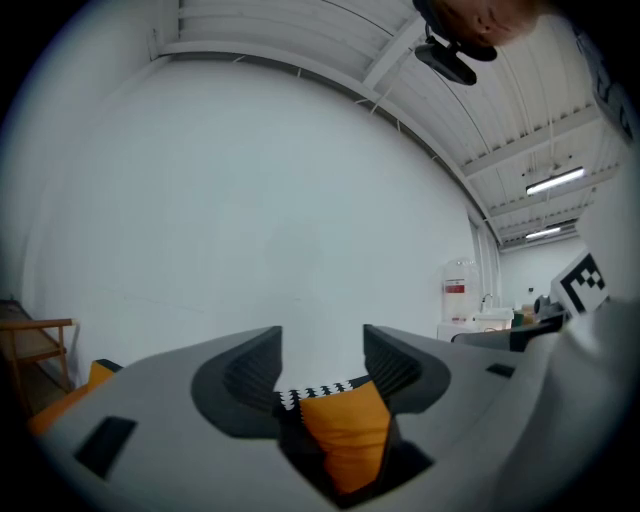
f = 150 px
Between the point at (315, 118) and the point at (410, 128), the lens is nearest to the point at (315, 118).
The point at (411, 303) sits 810 mm from the camera.
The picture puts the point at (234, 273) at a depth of 471 mm.
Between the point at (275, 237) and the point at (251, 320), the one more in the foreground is the point at (251, 320).
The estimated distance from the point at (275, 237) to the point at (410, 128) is 1766 mm.
